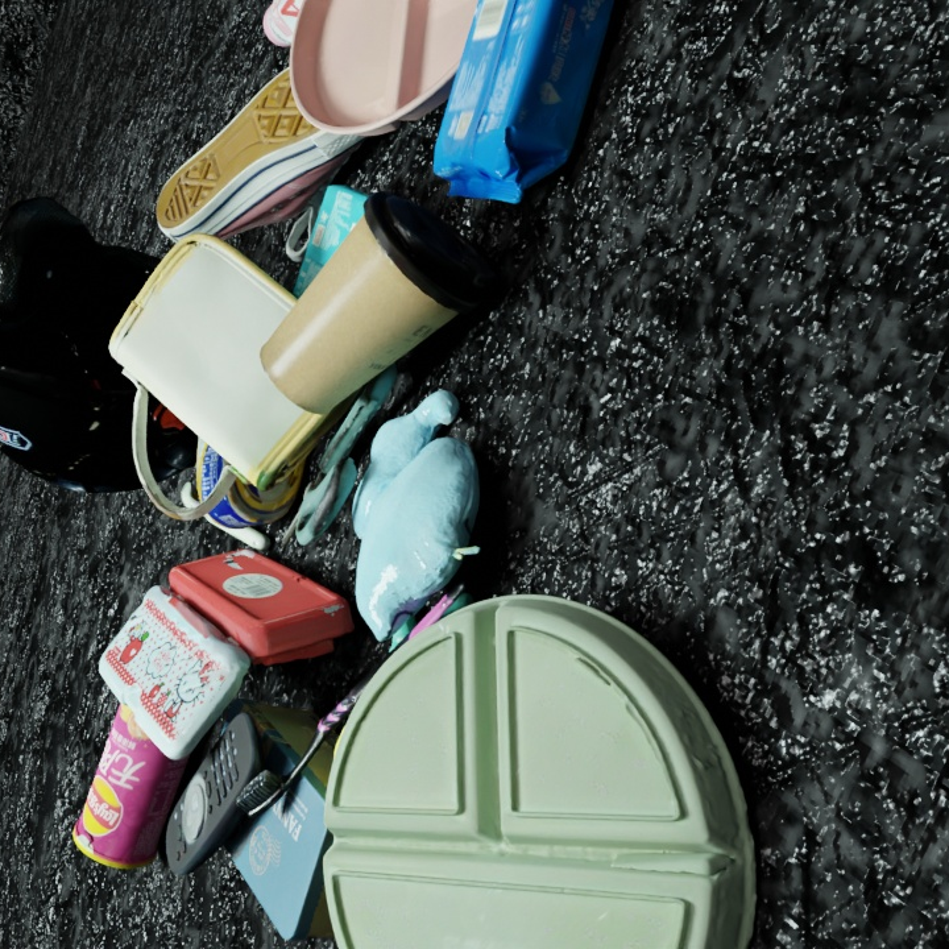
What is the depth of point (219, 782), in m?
0.734
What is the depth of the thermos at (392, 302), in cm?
74.9
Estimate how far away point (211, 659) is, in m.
0.803
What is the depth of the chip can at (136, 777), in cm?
98.0
